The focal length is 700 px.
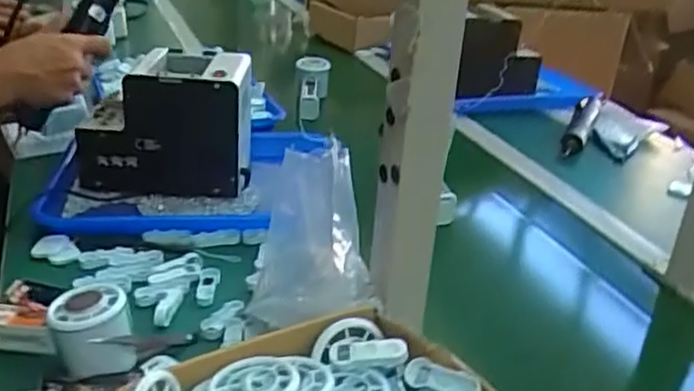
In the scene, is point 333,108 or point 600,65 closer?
point 333,108

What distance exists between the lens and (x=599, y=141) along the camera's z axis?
100.4 cm

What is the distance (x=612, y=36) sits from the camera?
1472mm

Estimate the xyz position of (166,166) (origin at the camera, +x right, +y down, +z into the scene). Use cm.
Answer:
(-20.6, -3.4, 79.9)

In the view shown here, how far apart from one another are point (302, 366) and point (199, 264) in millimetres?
254

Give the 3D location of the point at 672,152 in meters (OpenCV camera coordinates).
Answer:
(0.468, -0.062, 1.008)

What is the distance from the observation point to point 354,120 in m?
1.152

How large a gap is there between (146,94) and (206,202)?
138mm

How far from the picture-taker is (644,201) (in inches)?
39.98

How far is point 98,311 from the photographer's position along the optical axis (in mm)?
531

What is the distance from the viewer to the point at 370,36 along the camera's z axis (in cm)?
133.5

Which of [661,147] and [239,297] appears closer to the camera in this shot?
[239,297]

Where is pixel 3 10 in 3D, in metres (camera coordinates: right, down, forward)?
(-0.604, -0.325, 1.233)

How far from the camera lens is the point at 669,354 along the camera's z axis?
0.750m

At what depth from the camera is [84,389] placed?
1.631ft

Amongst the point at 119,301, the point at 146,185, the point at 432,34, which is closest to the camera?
the point at 432,34

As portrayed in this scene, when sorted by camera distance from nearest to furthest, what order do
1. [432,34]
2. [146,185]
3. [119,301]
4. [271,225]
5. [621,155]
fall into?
[432,34] → [119,301] → [271,225] → [146,185] → [621,155]

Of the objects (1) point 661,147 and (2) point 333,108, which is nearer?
(1) point 661,147

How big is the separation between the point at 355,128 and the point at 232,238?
47.2 cm

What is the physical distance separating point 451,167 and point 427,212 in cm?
46.8

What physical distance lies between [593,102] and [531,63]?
5.25 inches

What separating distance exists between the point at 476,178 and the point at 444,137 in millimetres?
583

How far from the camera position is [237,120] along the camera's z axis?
2.568ft
